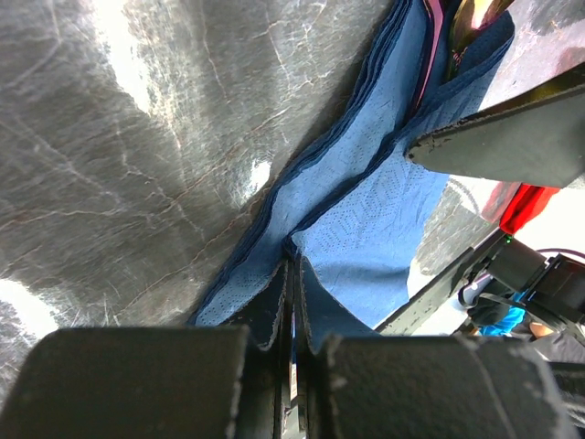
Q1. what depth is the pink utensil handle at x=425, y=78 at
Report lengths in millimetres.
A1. 130 millimetres

